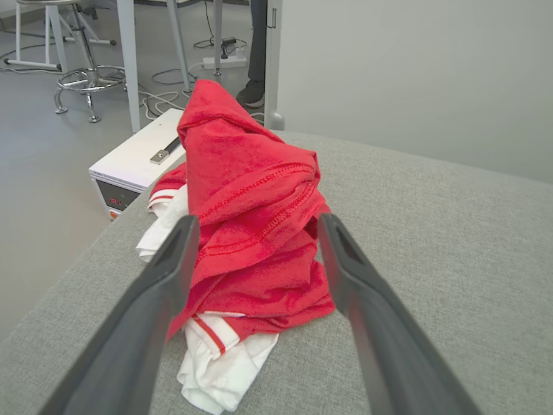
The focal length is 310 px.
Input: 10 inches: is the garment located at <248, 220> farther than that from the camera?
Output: no
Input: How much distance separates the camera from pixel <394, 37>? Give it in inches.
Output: 21 inches, roughly.
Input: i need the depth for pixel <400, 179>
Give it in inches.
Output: Pixel <400, 179> sits about 14 inches away.
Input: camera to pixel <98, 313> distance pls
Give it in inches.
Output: Pixel <98, 313> sits about 9 inches away.
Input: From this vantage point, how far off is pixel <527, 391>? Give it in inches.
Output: I'd say 8 inches.
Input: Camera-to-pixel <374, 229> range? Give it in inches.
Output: Maybe 11 inches.
